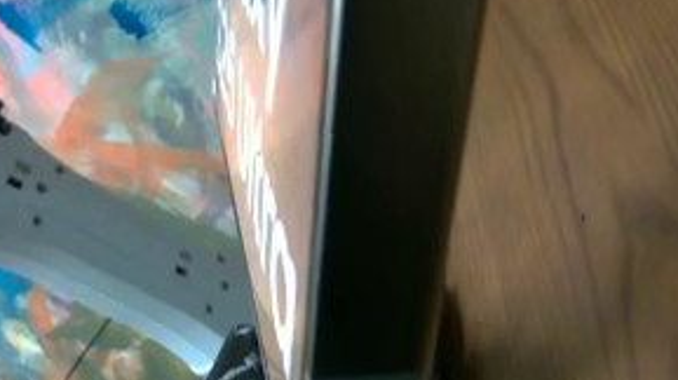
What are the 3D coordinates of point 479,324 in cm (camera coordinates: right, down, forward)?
(10.0, 9.6, 57.6)

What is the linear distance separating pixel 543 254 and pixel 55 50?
2.404 feet

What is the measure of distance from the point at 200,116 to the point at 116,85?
129 mm

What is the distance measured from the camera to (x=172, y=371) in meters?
1.515

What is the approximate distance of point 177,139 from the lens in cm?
112.0

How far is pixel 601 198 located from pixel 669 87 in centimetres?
8.7

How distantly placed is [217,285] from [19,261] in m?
0.113

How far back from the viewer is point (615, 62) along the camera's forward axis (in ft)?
1.912

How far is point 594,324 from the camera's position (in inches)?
19.38

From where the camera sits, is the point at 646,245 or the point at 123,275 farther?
the point at 646,245

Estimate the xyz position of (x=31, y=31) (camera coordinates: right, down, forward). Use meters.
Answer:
(-0.415, -0.213, 0.980)

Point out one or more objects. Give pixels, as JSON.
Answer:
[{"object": "phone", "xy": [409, 36]}]

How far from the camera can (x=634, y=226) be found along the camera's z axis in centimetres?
49.9

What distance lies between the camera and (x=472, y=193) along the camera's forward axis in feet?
2.158

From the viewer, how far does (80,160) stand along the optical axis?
1139mm

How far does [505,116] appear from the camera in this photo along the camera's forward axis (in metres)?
0.669

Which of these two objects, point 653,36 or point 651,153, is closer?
point 651,153

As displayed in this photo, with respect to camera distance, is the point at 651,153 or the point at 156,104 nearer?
the point at 651,153
